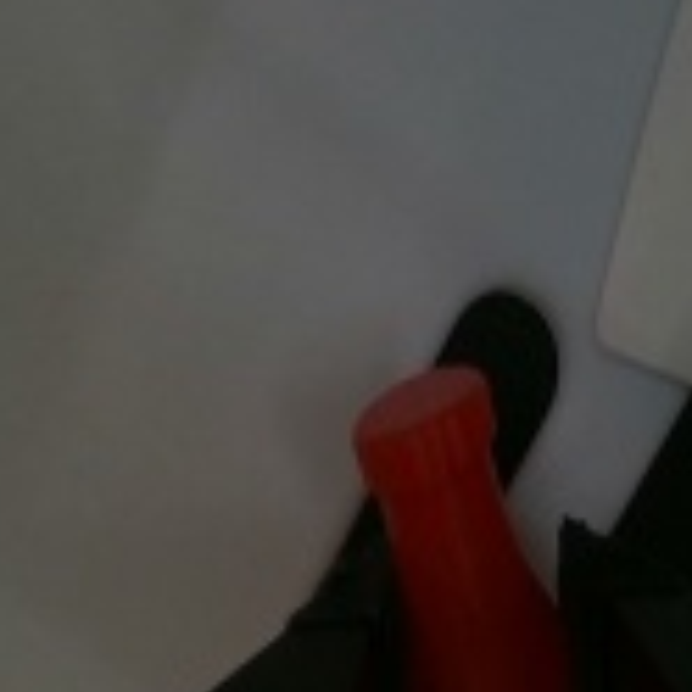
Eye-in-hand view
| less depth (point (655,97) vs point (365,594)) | point (365,594) |
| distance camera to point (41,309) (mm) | 160 |
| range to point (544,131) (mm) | 146 |
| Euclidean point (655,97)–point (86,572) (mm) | 119 |
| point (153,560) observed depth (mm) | 164 |
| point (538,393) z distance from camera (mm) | 149 |
